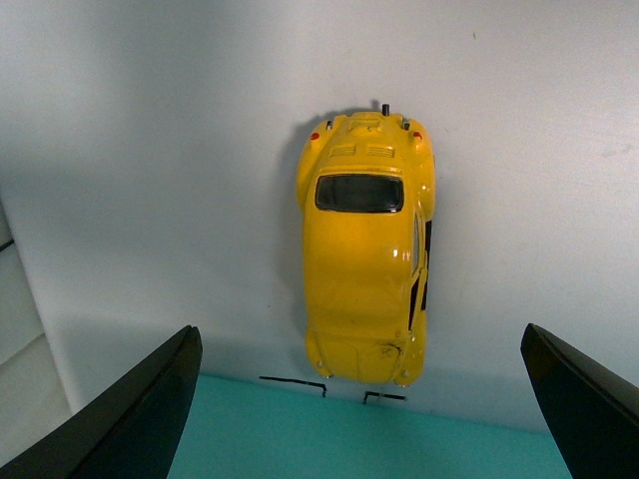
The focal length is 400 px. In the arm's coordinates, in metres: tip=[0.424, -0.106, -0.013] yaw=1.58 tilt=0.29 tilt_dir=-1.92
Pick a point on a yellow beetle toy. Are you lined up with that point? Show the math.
Yellow beetle toy: pixel (368, 250)
Spot straight below the gripper: (364, 296)
Error right in the picture ≈ 0.000 m
Error up in the picture ≈ 0.014 m
Picture right, in the arm's axes = (cos(yaw), sin(yaw)) = (cos(1.58), sin(1.58)) = (-0.009, 1.000)
Picture up, in the arm's axes = (-sin(yaw), cos(yaw)) = (-1.000, -0.009)
Move = error right · picture right + error up · picture up = 0.000 · (-0.009, 1.000) + 0.014 · (-1.000, -0.009) = (-0.014, 0.000) m
Target = tip + move = (0.424, -0.106) + (-0.014, 0.000) = (0.410, -0.106) m
Distance to move = √((-0.014)² + 0.000²) = 0.014 m
Lined up (within 0.02 m)? 0.014 < 0.02, so yes
